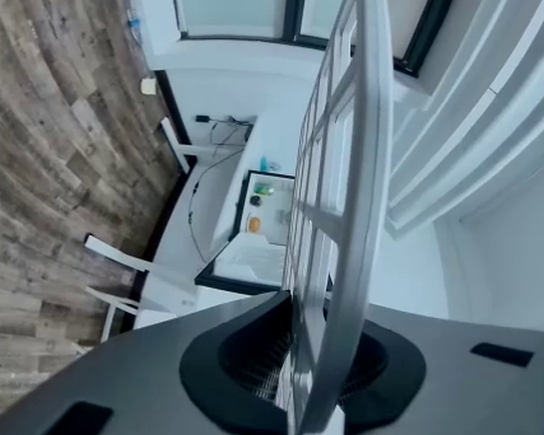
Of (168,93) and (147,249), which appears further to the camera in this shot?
(147,249)

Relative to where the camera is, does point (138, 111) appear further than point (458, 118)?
Yes

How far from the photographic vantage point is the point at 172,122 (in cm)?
133.5

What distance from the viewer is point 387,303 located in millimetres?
1262

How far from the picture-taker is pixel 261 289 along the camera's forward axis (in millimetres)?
611

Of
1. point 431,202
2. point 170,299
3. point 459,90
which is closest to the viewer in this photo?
point 459,90

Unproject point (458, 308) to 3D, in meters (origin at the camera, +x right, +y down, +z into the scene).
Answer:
(1.646, 0.899, 1.212)

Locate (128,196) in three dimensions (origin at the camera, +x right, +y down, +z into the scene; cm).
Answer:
(-95.4, -11.7, 113.8)

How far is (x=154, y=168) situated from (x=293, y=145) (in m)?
1.075

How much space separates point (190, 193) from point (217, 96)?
835 millimetres

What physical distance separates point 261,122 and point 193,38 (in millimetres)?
801

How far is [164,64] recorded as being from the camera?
91.9 cm

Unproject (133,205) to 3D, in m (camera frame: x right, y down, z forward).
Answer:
(-0.958, -0.064, 1.203)

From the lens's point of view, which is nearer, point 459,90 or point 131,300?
point 459,90

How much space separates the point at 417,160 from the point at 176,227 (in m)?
1.955

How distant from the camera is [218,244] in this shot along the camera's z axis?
34.00 inches

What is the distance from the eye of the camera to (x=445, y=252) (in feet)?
4.719

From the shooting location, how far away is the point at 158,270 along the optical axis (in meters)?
1.056

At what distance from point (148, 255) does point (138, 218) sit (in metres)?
0.299

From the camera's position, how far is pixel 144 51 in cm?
83.6

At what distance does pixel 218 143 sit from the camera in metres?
1.463

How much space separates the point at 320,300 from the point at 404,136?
4.996ft

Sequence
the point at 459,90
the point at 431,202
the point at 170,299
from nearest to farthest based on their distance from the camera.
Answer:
the point at 459,90, the point at 431,202, the point at 170,299
